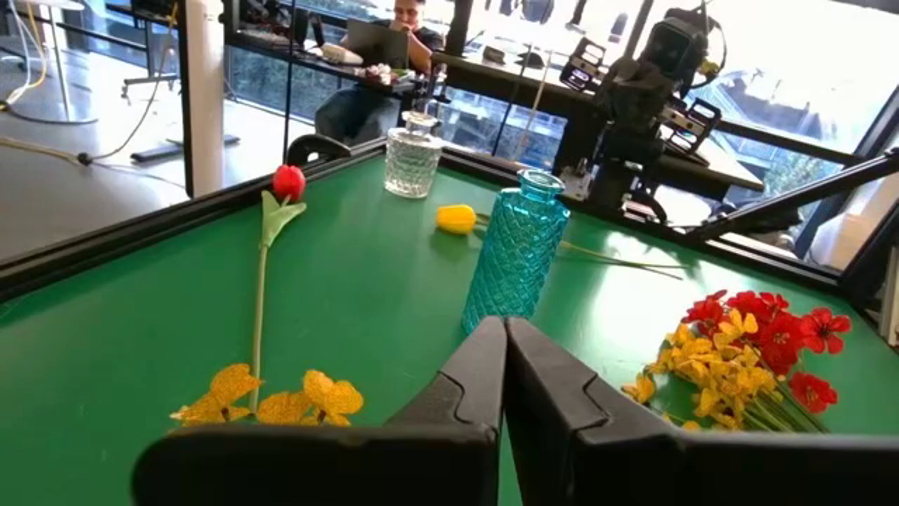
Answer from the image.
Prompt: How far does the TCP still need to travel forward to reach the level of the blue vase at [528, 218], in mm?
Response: 221 millimetres.

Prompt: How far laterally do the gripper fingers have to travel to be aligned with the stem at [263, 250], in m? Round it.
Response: 0.18 metres left.

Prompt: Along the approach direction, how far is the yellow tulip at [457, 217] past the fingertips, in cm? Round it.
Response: 43 centimetres.

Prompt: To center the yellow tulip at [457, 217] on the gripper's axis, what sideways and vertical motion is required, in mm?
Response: 8 millimetres left, 86 millimetres down.

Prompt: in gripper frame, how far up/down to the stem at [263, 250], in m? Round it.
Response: 0.08 metres down.

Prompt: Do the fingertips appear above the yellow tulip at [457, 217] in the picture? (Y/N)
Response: N.

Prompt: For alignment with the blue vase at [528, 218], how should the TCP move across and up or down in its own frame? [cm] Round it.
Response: 4 centimetres right, 3 centimetres down.

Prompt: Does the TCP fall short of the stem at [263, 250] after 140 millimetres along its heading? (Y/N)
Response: Y.

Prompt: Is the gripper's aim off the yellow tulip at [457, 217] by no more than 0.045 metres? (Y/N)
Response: N.

